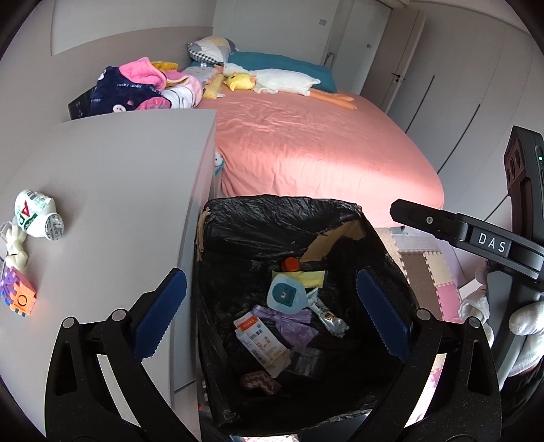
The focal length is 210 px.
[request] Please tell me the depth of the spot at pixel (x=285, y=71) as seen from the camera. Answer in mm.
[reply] 1371
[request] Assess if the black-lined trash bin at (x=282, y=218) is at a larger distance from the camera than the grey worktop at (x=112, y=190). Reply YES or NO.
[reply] YES
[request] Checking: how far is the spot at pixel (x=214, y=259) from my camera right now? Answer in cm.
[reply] 39.4
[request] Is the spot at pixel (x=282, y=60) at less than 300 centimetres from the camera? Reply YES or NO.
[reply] YES
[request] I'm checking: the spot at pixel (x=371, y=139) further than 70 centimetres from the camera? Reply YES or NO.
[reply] YES
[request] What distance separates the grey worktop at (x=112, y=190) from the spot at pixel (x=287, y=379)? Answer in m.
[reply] 0.455
